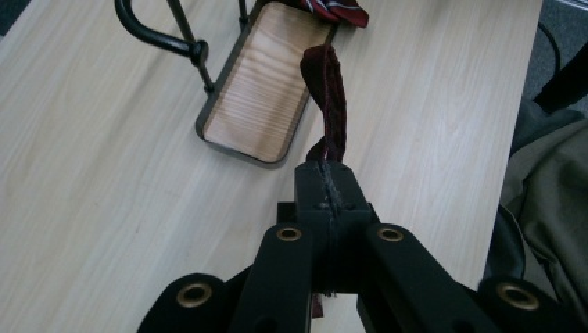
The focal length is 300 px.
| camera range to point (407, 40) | 14.4 inches |
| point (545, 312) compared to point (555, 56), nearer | point (545, 312) |
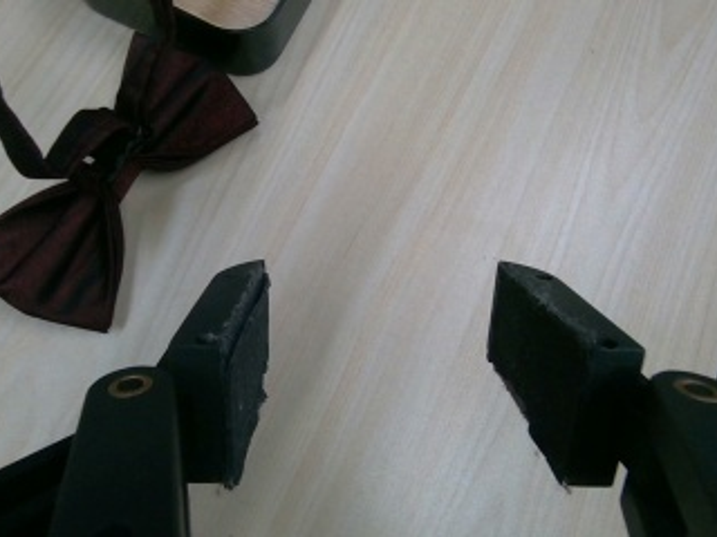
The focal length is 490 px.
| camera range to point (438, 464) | 7.5 inches |
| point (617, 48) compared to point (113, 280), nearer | point (113, 280) |
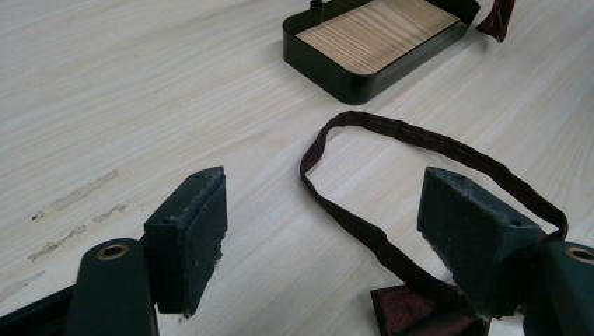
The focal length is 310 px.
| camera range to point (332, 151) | 8.6 inches |
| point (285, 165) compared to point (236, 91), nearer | point (285, 165) |
